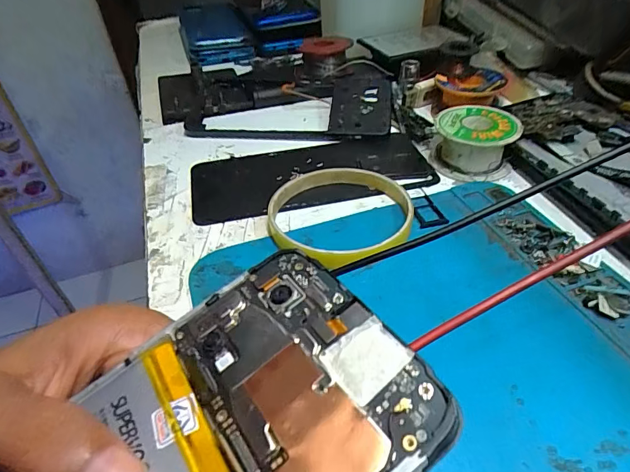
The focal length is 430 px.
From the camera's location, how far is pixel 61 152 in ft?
4.45

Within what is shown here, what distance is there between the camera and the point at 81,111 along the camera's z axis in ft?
4.34

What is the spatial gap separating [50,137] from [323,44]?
1261 mm

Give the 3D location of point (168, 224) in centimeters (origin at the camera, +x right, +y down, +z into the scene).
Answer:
(-8.9, -0.7, 26.0)

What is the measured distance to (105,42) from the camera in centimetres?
128.7

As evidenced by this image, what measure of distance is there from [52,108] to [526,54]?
1.36 m

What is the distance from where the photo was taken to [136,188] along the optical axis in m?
1.47

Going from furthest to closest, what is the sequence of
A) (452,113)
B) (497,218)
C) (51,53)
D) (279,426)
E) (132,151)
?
(132,151) → (51,53) → (452,113) → (497,218) → (279,426)

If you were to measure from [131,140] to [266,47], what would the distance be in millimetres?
1067

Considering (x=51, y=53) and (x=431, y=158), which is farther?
(x=51, y=53)

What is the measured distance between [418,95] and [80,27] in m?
1.23

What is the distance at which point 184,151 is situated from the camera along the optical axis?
0.33 m

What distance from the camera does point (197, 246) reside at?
0.24 m

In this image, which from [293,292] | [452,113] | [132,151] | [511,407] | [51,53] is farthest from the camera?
[132,151]

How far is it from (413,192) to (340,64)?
0.533 ft

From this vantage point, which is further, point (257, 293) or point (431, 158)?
point (431, 158)

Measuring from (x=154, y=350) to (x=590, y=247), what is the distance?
0.468ft

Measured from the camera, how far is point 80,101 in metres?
1.31

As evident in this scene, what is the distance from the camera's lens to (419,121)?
323 mm

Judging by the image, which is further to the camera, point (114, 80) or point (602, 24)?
point (114, 80)

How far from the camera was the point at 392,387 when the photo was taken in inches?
3.74

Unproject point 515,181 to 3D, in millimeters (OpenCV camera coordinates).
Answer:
(126, -34, 270)

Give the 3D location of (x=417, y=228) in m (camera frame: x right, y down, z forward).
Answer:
(0.058, -0.004, 0.241)
